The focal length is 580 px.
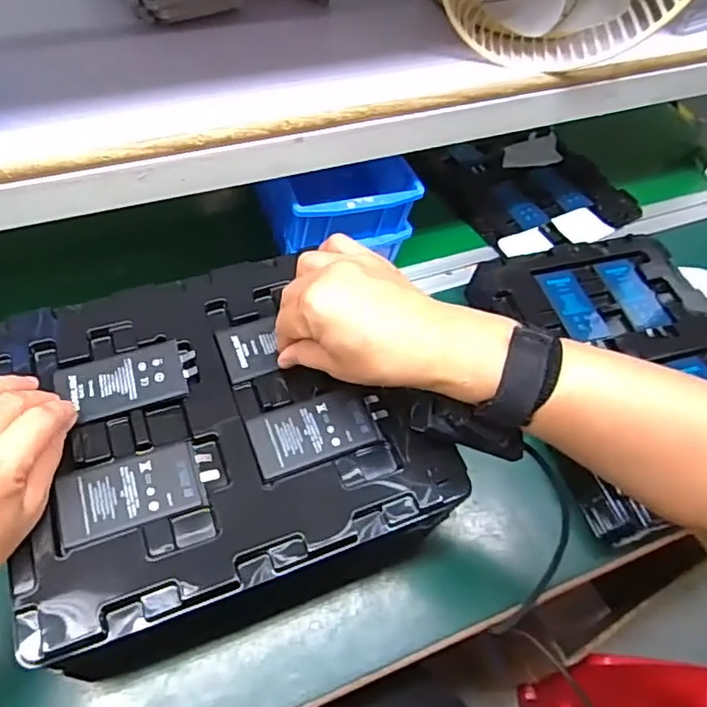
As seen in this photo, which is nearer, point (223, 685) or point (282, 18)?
point (223, 685)

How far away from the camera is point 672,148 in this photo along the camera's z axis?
885 mm

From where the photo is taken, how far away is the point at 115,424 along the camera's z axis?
0.377 meters

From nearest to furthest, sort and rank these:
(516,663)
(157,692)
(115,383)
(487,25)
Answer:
1. (115,383)
2. (157,692)
3. (487,25)
4. (516,663)

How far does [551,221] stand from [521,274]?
14.5 centimetres

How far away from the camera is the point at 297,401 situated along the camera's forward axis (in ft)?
1.330

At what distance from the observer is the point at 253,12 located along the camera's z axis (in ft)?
1.630

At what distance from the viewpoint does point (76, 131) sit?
1.306ft

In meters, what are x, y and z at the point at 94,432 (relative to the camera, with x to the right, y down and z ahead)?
(-0.174, 0.052, 0.381)

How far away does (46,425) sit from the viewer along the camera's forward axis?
308 mm

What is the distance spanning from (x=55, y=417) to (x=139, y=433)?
0.064 metres

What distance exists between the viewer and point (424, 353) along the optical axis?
331mm

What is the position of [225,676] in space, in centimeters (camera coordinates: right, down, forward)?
(-9.4, 22.8, 43.3)

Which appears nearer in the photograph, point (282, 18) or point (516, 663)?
point (282, 18)

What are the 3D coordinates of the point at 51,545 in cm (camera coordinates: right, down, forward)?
(-17.2, 10.9, 32.8)

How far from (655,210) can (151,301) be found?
2.159 feet

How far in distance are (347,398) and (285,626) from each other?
0.187m

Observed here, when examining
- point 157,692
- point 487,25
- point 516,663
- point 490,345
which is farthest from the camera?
point 516,663

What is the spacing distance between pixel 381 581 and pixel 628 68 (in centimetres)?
49.6

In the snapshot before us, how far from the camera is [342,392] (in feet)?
1.351

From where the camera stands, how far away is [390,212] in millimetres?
568

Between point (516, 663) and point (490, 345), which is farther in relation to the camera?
point (516, 663)

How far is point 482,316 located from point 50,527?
0.904 feet
